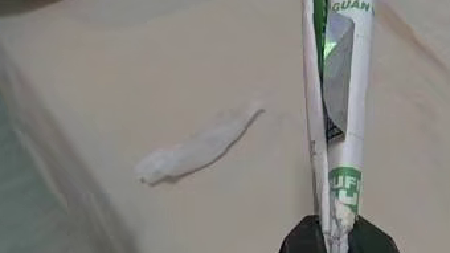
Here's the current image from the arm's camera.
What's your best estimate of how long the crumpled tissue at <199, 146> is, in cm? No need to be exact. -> Around 11 centimeters long.
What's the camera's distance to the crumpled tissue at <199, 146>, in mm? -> That's 480 millimeters.
